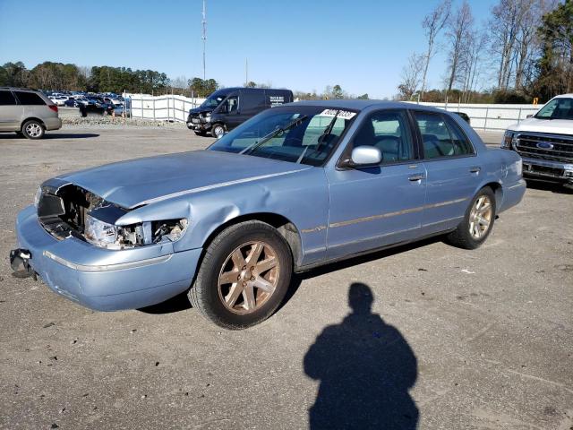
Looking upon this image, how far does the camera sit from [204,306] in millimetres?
3182

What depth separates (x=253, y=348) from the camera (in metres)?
3.17

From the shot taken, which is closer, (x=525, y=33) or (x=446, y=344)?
(x=446, y=344)

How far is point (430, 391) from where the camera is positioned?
2756mm

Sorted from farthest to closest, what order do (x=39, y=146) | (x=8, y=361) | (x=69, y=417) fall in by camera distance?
(x=39, y=146) → (x=8, y=361) → (x=69, y=417)

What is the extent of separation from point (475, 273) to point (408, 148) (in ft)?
4.70

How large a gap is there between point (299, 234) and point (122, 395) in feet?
5.34

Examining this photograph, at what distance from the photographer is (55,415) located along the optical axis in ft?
8.00

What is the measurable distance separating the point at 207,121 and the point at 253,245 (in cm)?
1787

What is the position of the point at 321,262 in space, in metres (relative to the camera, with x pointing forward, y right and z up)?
(3.86, 0.28, -0.38)

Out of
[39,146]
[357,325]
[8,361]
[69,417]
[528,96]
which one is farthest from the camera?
[528,96]

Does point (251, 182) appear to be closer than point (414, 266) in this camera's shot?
Yes

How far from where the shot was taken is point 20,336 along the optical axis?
3205 millimetres

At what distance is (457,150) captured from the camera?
5.02 m

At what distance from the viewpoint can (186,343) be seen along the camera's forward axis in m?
3.19

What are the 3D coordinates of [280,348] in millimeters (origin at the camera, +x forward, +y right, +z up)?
(3172, -38, -879)

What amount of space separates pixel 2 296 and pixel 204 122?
57.1 feet

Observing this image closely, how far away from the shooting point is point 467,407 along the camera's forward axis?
2639 millimetres

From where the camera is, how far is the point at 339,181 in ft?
12.3

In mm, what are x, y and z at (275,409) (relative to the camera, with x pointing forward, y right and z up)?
(2543, -59, -1032)

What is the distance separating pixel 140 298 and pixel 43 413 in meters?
0.79

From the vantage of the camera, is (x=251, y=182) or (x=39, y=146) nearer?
(x=251, y=182)

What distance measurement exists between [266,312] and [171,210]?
3.50 ft
